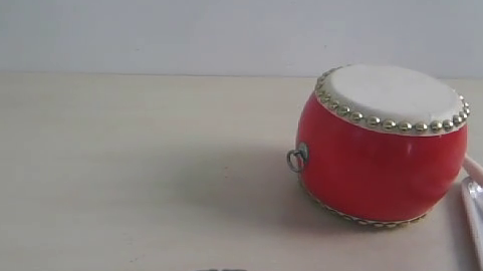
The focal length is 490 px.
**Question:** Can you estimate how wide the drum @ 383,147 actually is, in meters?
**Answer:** The drum @ 383,147: about 0.134 meters.

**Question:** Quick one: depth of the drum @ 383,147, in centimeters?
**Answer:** Around 37.5 centimeters.

